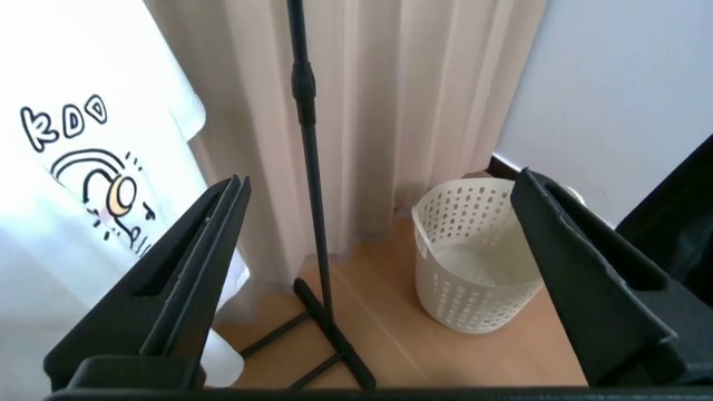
Of pixel (369, 311) and pixel (97, 113), the shallower in depth is pixel (97, 113).
The range from the camera to pixel (563, 55) is 114.4 centimetres.
The Euclidean distance from pixel (390, 202) to pixel (308, 270) measures 36.5 centimetres.
The estimated depth of pixel (390, 202) from the camera is 123.2 centimetres.
In camera coordinates, pixel (484, 104) has a depth of 128.8 centimetres.
The distance separating pixel (97, 113) and pixel (369, 311) is roughly 92.1 centimetres.
